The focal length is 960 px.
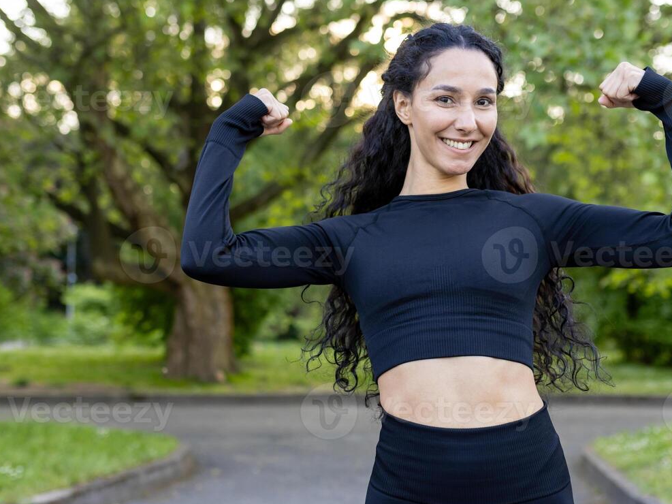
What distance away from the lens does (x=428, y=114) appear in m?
2.39

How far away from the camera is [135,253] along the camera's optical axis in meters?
23.3

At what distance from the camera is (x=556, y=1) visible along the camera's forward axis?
11199 mm

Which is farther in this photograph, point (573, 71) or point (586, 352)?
point (573, 71)

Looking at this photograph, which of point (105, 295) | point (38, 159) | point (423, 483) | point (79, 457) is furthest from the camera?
point (105, 295)

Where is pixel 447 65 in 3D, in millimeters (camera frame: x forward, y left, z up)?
(2398, -279, 465)

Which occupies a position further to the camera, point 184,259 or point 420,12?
point 420,12

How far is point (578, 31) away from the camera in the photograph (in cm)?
937

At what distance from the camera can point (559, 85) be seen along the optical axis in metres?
9.97

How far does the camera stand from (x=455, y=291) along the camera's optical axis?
2190mm

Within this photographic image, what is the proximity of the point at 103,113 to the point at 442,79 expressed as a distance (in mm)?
11905

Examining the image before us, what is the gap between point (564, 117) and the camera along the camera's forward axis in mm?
12777

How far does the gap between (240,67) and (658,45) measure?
5.73m

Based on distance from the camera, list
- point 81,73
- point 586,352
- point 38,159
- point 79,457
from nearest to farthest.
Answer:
point 586,352 → point 79,457 → point 81,73 → point 38,159

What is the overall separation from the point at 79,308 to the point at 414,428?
3783 centimetres

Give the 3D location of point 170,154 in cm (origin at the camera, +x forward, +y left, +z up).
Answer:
(1703, 290, 170)

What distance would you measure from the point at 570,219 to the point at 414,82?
0.54 m

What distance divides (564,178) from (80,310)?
24296mm

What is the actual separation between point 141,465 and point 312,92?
8.56m

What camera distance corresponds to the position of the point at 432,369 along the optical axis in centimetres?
217

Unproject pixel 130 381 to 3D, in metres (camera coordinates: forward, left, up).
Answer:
(17.63, 3.75, -2.37)

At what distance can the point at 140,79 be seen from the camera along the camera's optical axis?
1458 cm

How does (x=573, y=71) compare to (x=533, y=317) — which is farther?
(x=573, y=71)
